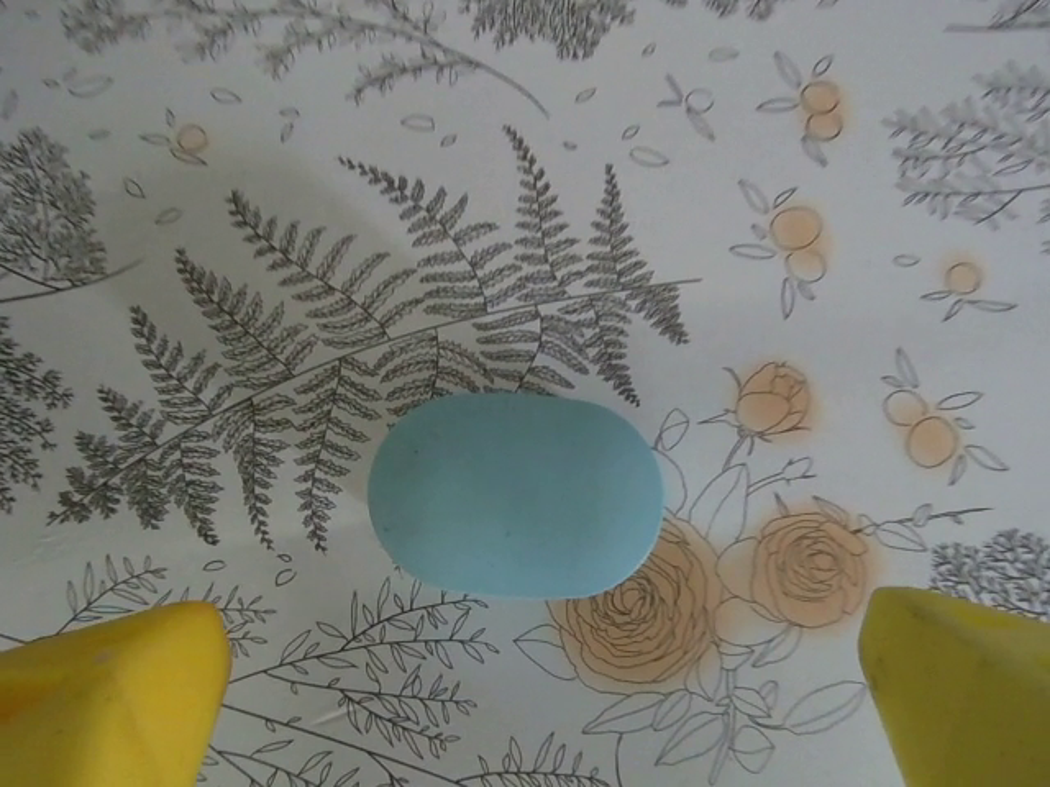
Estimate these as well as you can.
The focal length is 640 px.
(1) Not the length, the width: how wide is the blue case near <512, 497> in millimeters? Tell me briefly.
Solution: 40 mm or so.
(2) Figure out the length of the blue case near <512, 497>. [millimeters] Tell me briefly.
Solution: 59 mm, roughly.
